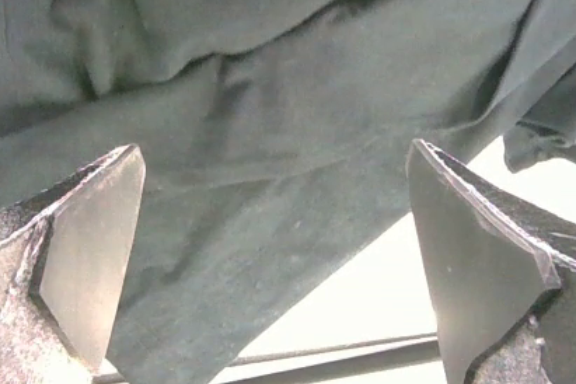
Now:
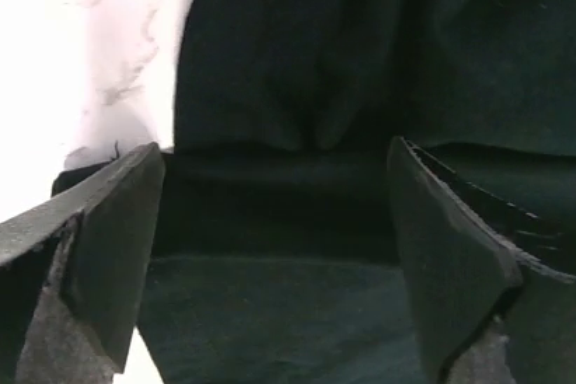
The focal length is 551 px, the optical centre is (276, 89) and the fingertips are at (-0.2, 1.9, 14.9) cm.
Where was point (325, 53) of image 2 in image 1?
[59, 11]
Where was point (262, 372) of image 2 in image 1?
[138, 282]
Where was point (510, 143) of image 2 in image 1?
[220, 28]
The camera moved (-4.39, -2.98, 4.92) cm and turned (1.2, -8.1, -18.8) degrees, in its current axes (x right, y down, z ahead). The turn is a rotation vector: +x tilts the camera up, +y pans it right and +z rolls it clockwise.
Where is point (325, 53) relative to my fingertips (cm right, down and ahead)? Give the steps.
Match in image 1: (59, 11)
Lens distortion: small
Without the rotation = (59, 11) rotated by (-1.2, 8.1, 18.8) degrees = (177, -25)
Parallax in x = 177 - 325 = -148 px
Pixels from centre = 177 - 276 = -99 px
Depth = (focal length × move right - pixels from centre × move ahead) / parallax = (551 × (-4.39) - (-99) × 4.92) / (-148) = (-2418.89 - (-487.08)) / (-148) = -1931.81 / (-148) = 13.1 cm
Right of the camera = (x - centre x) × depth / focal length = (325 - 276) × 13.1 / 551 = 1.2 cm
Down from the camera = (y - centre y) × depth / focal length = (53 - 89) × 13.1 / 551 = -0.9 cm
Offset = (right, down, depth) - fingertips = (1.2, -0.9, 13.1) - (-0.2, 1.9, 14.9) = (1.4, -2.8, -1.8) cm
Would closing now pinch that exact spot? no
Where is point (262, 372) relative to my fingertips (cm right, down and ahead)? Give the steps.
Match in image 1: (138, 282)
Lens distortion: small
Without the rotation = (138, 282) rotated by (-1.2, 8.1, 18.8) degrees = (162, 247)
Parallax in y = 247 - 372 = -125 px
Pixels from centre = 247 - 89 = 158 px
Depth = (focal length × move down - pixels from centre × move ahead) / parallax = (551 × (-2.98) - 158 × 4.92) / (-125) = (-1641.98 - 777.36) / (-125) = -2419.34 / (-125) = 19.4 cm
Right of the camera = (x - centre x) × depth / focal length = (262 - 276) × 19.4 / 551 = -0.5 cm
Down from the camera = (y - centre y) × depth / focal length = (372 - 89) × 19.4 / 551 = 10.0 cm
Offset = (right, down, depth) - fingertips = (-0.5, 10.0, 19.4) - (-0.2, 1.9, 14.9) = (-0.3, 8.1, 4.5) cm
Would closing now pinch that exact spot? no
